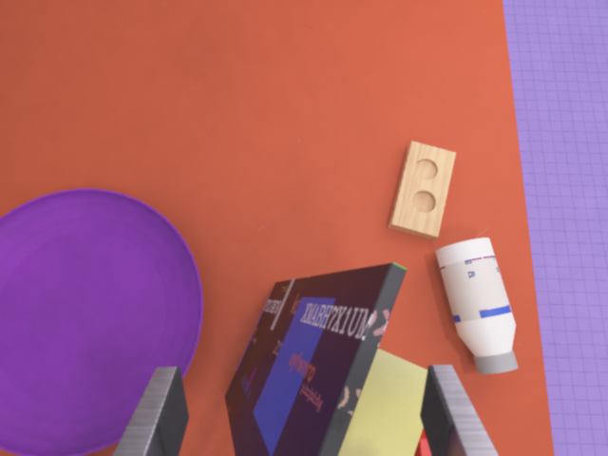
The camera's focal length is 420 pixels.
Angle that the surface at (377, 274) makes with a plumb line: 13 deg
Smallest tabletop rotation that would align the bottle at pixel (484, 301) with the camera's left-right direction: 79 deg
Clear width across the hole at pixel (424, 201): 21 millimeters
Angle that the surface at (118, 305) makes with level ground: 0 deg
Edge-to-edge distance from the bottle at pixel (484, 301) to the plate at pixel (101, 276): 201 millimeters
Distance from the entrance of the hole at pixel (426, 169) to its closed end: 5 millimeters
